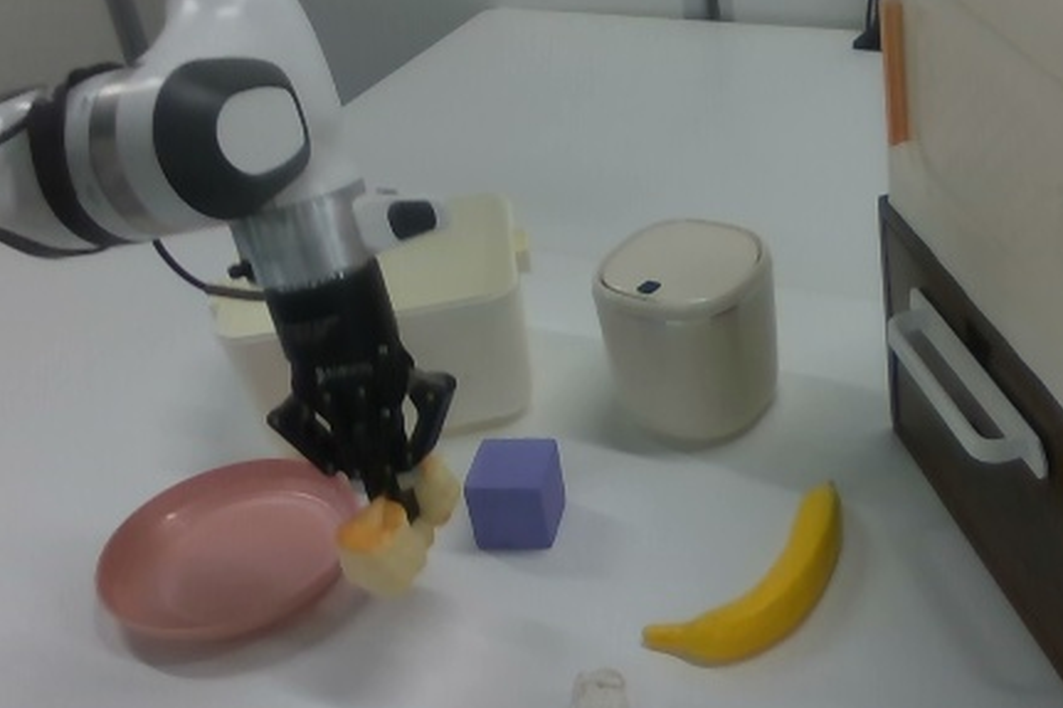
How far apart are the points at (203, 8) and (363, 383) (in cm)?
24.9
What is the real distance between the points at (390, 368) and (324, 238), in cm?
9.8
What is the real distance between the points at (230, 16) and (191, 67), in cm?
5.9
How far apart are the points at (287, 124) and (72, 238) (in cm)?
13.9
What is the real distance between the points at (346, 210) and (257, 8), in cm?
13.0
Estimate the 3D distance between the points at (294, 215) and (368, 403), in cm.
13.3
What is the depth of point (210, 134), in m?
0.806
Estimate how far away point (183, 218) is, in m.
0.823
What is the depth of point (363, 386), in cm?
95.6
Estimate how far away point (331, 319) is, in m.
0.929
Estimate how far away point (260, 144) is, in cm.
83.4
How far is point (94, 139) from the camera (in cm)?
81.2
